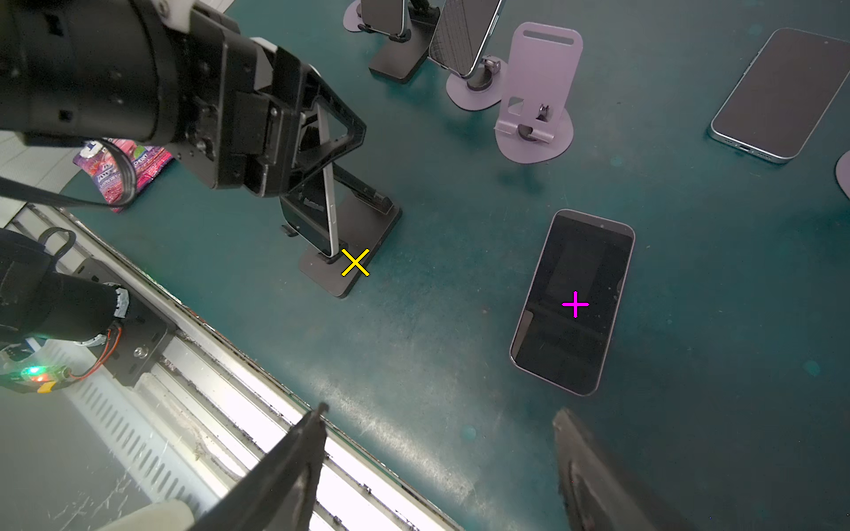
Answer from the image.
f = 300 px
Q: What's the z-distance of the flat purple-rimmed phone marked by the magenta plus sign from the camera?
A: around 259mm
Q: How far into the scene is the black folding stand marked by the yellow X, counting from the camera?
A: around 316mm
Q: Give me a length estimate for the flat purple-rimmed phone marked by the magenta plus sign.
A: around 145mm
